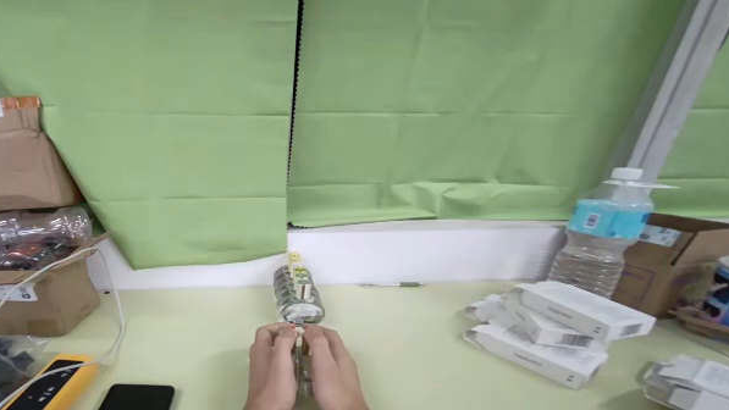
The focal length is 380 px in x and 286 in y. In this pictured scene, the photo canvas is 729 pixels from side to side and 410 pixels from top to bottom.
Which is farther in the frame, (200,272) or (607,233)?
(607,233)

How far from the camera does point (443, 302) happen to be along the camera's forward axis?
75.0 cm

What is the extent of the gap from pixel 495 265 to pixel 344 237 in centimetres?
32.6

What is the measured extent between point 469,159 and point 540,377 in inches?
20.14

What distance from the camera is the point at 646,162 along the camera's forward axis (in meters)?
0.978

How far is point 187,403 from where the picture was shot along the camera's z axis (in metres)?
0.383

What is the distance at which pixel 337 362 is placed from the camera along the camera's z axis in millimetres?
416

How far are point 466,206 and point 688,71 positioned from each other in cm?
45.3

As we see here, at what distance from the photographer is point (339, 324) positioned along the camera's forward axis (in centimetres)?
63.4

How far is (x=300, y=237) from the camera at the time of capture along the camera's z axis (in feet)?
2.268

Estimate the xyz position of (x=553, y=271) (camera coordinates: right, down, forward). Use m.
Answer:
(0.308, 0.158, 0.811)

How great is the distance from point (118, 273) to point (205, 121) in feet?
1.248

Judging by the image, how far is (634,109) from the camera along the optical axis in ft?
3.098

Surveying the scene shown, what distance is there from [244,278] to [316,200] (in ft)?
0.861

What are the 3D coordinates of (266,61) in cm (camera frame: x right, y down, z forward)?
(-15.9, -30.6, 61.1)

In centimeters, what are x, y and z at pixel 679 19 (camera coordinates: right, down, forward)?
(48.9, -40.8, 86.3)

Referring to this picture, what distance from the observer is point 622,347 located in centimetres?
71.4

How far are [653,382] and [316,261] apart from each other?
0.470 meters

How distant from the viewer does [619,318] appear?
61.3cm

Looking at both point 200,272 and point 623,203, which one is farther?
point 623,203
